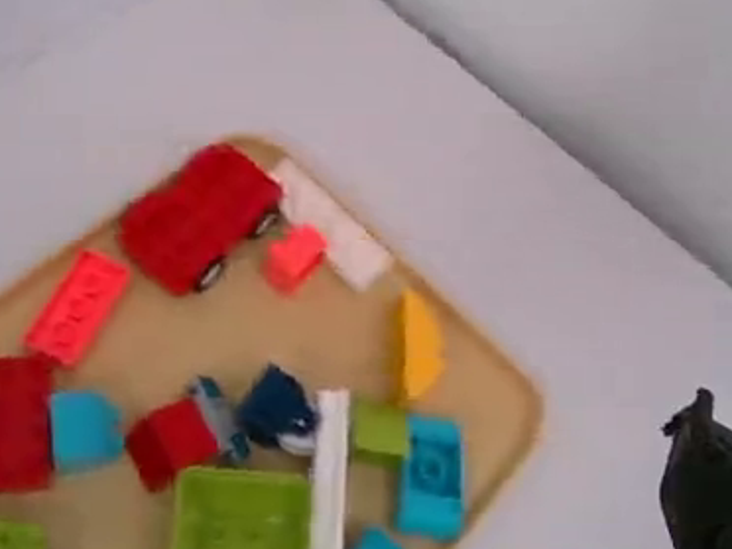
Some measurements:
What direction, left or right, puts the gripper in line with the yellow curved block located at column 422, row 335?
Right, judging by the image.
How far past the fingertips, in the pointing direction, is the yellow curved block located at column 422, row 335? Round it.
Close to 11 in.
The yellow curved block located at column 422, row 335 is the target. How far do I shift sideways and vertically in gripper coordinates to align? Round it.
It's 3 in to the right and 8 in down in the gripper's frame.
